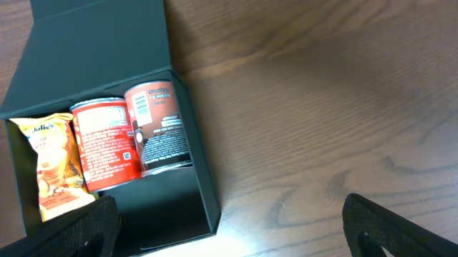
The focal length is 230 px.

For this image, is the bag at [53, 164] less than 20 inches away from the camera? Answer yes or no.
yes
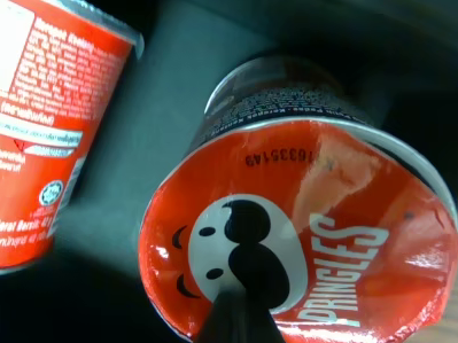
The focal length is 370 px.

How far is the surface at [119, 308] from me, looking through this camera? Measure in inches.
7.9 inches
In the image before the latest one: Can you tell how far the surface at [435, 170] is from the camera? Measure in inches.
12.0 inches
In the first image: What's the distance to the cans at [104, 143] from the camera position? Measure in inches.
10.1 inches
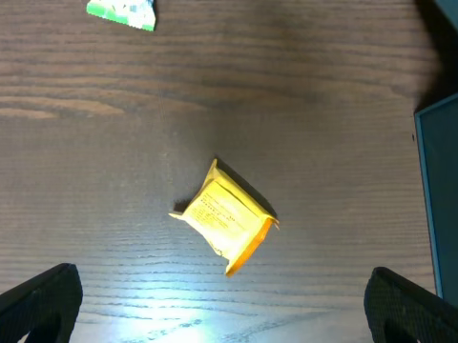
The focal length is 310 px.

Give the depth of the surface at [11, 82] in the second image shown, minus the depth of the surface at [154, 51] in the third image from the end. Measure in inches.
-6.1 inches
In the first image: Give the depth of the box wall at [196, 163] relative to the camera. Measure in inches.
9.9 inches
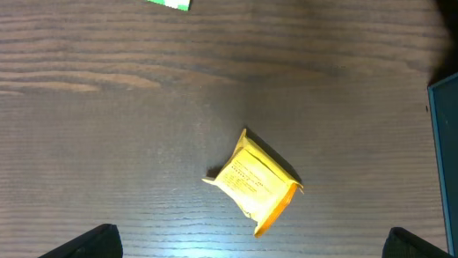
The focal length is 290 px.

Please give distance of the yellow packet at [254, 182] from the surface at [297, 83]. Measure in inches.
4.1 inches
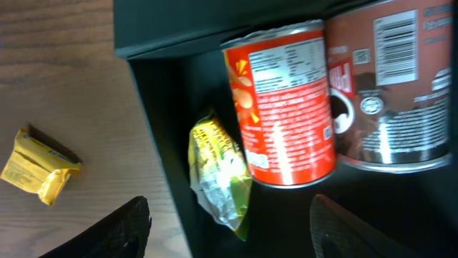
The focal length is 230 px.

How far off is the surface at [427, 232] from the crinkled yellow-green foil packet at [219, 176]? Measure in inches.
6.6 inches
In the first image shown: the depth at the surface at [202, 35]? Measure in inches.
13.3 inches
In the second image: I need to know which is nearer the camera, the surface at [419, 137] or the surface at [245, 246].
the surface at [245, 246]
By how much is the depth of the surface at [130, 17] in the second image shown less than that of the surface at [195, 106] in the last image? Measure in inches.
2.0 inches
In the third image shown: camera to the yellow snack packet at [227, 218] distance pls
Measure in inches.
9.5 inches
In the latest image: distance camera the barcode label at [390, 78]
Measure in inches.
5.1 inches
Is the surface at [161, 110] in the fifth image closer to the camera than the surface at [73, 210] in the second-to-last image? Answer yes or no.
yes
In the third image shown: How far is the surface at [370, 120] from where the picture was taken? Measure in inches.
10.9 inches
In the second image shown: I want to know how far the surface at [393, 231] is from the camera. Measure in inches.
3.3 inches
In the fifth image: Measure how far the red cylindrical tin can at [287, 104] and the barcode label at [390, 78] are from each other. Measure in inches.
2.3 inches
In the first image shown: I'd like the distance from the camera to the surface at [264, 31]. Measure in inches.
13.1 inches
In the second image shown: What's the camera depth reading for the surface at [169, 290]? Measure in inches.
3.7 inches
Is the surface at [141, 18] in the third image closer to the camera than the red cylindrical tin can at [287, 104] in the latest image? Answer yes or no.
no
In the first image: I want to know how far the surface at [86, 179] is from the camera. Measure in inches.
10.1 inches
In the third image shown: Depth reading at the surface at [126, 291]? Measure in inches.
10.3 inches
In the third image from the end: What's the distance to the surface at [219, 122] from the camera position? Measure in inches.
10.8 inches
